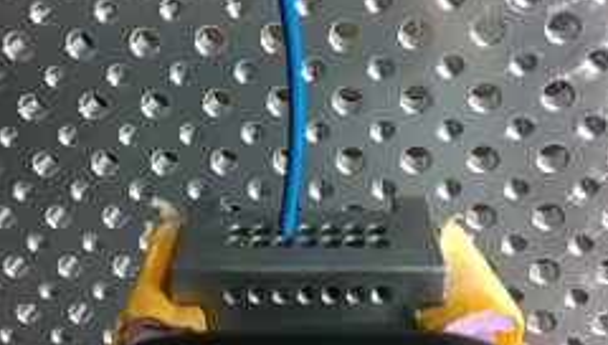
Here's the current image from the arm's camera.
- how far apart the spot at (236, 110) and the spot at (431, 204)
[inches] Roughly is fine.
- 3 in
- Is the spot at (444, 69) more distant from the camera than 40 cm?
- no
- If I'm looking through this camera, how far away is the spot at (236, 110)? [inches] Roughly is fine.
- 9 in
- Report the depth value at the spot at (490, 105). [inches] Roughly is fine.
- 9 in
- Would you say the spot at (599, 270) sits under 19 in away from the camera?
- yes
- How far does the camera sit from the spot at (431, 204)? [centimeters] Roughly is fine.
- 24 cm
